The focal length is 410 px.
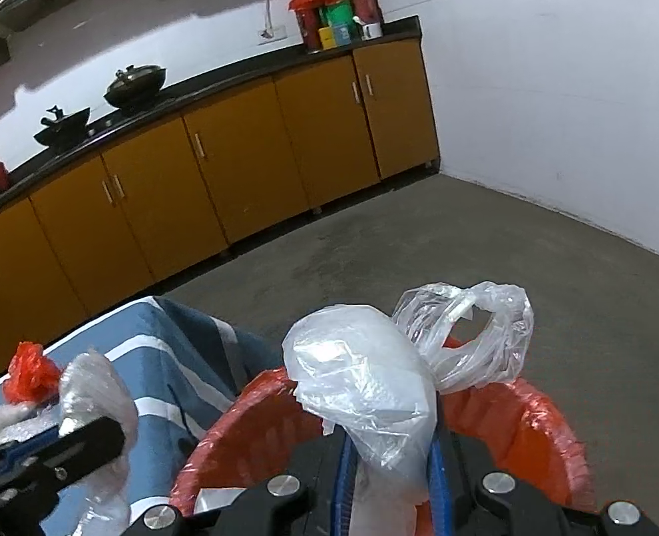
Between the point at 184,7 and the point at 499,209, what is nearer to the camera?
the point at 499,209

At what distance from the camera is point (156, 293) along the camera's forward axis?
68.84 inches

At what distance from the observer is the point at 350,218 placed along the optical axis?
1.856m

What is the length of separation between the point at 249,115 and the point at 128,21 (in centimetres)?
98.6

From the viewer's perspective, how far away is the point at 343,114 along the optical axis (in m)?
1.747

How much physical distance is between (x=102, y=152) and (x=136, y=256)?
1.528 feet

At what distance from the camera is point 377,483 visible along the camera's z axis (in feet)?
0.319

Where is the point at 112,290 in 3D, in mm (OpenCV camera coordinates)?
(-963, 78, 1631)

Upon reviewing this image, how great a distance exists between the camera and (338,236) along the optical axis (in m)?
1.720

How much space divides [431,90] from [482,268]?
3.426 feet

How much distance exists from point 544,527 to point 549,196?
1.610 m

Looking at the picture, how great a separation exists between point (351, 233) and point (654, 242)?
116.3cm

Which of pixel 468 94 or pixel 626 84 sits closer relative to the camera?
pixel 626 84

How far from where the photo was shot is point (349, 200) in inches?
78.74

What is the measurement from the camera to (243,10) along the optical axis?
1864 mm

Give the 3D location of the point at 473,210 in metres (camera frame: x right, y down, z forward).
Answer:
(0.584, -0.246, 1.602)

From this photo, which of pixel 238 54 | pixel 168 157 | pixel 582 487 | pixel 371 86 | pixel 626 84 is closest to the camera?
pixel 582 487

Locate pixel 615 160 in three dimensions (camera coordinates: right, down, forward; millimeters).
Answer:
(898, -372, 1055)

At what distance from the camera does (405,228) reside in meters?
1.611

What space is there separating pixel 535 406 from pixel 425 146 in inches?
73.83

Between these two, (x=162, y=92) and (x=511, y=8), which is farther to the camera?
(x=162, y=92)

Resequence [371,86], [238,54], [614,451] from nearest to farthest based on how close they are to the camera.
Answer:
[614,451], [371,86], [238,54]

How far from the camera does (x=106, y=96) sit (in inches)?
60.80
